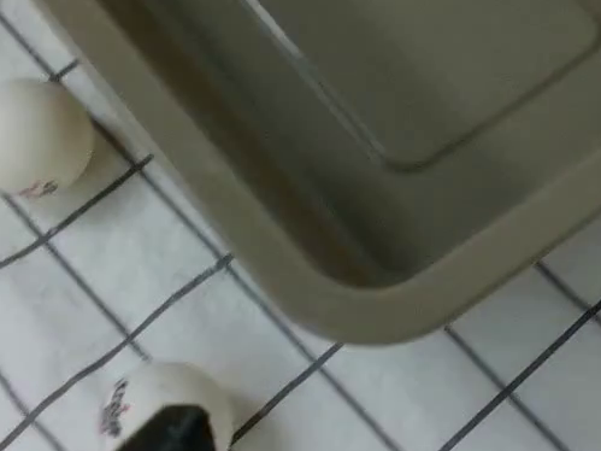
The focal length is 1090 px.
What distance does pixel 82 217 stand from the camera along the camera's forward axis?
0.38m

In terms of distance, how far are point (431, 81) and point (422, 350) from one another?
99 millimetres

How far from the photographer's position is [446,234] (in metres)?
0.37

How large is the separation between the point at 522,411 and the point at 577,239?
2.44 inches

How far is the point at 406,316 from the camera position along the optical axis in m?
0.27

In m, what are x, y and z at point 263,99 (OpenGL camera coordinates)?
(-0.013, 0.045, -0.392)

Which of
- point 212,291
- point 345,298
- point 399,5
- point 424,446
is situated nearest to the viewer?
point 345,298

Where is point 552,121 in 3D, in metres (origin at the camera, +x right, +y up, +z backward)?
(0.089, 0.037, -0.380)

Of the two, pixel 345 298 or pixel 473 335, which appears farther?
pixel 473 335

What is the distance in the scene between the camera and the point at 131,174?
0.39 metres

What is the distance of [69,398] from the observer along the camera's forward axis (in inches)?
14.30

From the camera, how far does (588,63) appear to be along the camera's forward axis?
38.6 centimetres

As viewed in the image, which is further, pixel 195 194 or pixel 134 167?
pixel 134 167

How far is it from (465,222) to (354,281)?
45 millimetres

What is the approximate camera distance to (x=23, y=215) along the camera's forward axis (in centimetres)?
38.7

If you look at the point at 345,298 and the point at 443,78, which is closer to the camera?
the point at 345,298

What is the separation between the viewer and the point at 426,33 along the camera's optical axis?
0.40 m

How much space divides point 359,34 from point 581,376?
0.15 meters

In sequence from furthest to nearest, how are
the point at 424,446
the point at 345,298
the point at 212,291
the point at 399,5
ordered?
the point at 399,5 > the point at 212,291 > the point at 424,446 > the point at 345,298

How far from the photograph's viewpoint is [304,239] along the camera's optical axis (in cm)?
30.5

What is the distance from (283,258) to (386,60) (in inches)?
5.42

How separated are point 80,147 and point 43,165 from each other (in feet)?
0.04

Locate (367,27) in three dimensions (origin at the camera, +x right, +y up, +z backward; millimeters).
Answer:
(25, 73, -399)
